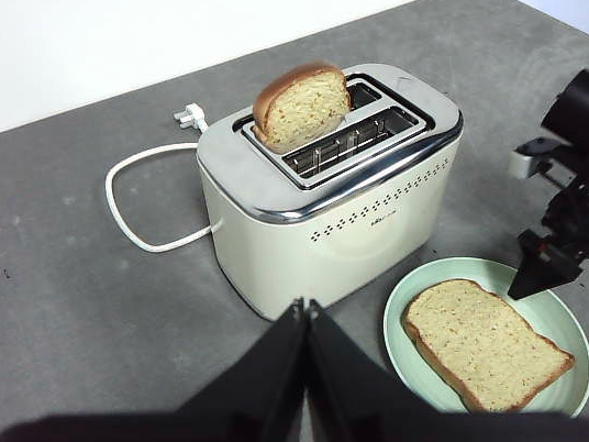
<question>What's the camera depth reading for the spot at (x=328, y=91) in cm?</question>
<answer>About 47.1 centimeters</answer>
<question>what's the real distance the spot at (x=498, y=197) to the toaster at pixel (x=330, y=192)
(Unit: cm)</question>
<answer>About 34.7 centimeters</answer>
